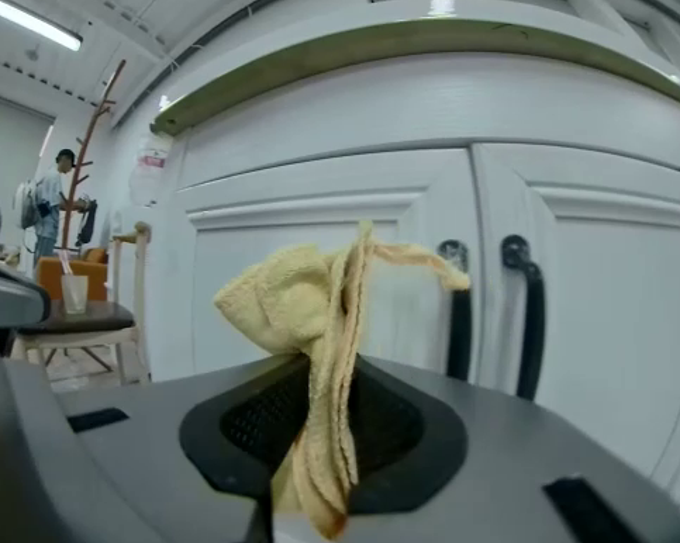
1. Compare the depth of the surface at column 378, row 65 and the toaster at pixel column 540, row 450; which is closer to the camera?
I can't find the toaster in this picture.
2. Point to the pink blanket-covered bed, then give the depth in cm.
This image doesn't seem to have a pink blanket-covered bed in it.
